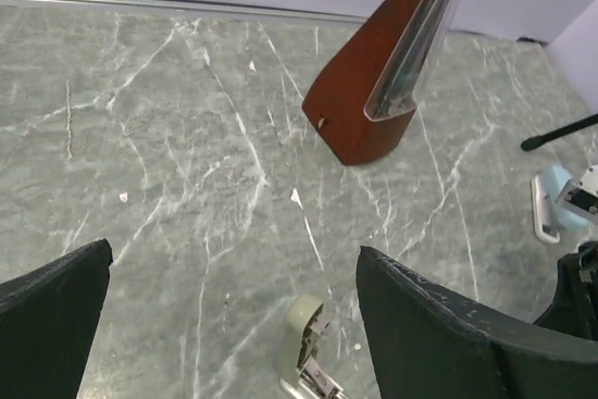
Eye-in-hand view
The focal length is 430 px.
Would a move to the left bring the gripper in line with the stapler seen at (304, 379)? Reply YES or NO.
Answer: NO
